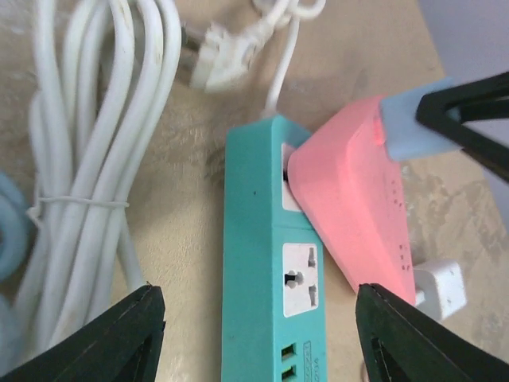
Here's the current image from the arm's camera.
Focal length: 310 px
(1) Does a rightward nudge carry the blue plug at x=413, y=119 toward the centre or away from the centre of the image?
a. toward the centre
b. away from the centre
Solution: b.
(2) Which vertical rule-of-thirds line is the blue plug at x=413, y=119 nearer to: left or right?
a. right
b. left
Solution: a.
